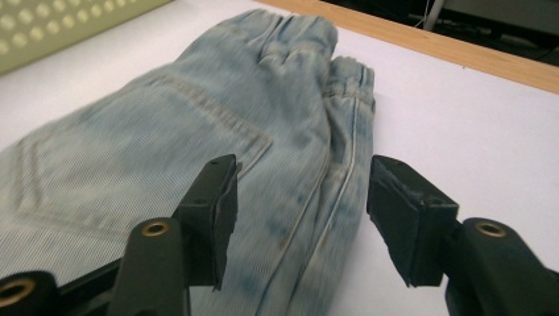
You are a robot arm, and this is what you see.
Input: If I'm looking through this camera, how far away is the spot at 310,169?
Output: 172 millimeters.
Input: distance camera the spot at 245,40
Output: 242 millimeters.
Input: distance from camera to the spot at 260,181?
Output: 168 millimeters.
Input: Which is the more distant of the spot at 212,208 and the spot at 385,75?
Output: The spot at 385,75.
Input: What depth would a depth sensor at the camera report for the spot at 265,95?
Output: 214 millimeters.
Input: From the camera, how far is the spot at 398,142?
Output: 213 millimeters.
